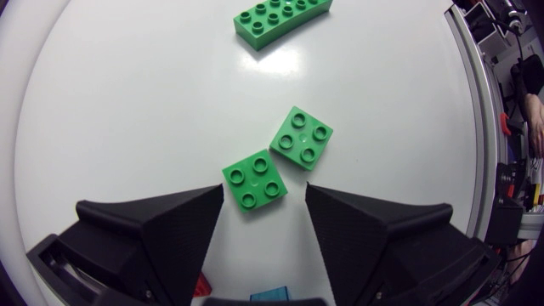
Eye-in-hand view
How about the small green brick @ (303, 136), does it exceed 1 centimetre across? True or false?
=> True
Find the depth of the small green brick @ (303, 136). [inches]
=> Close to 4.7 inches.
